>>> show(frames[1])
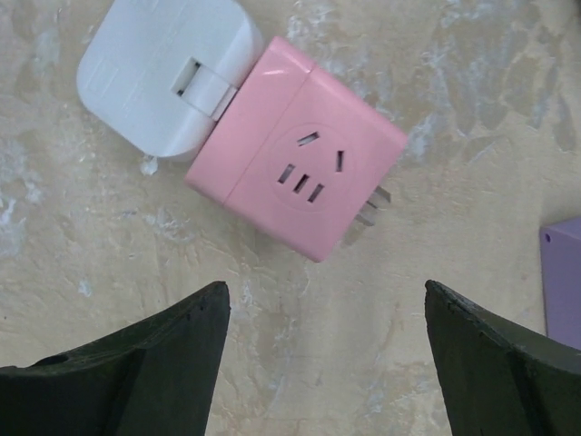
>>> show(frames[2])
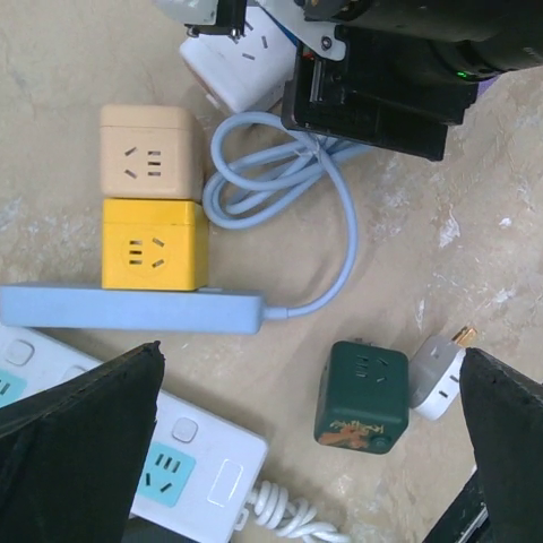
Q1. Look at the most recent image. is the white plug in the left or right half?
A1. right

